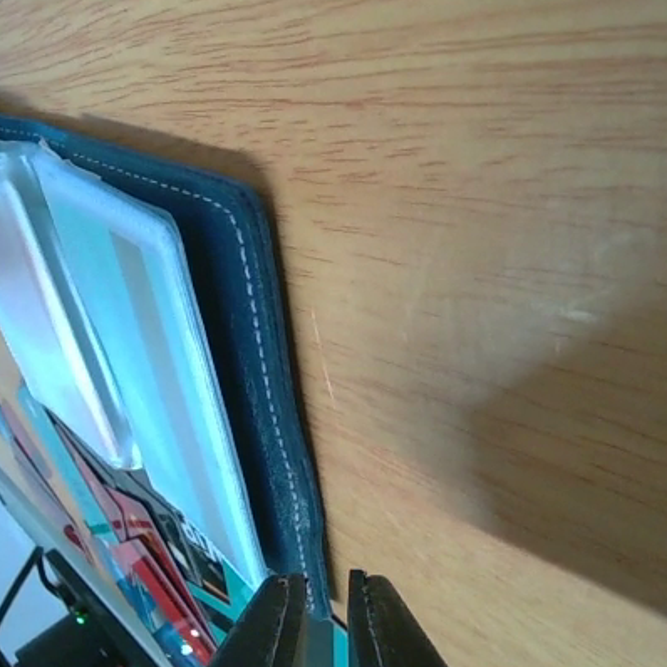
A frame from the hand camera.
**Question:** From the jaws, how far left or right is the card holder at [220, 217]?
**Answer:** 16 mm to the left.

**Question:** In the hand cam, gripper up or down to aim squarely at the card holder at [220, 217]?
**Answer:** Up.

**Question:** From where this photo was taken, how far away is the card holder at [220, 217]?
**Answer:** Approximately 98 mm.

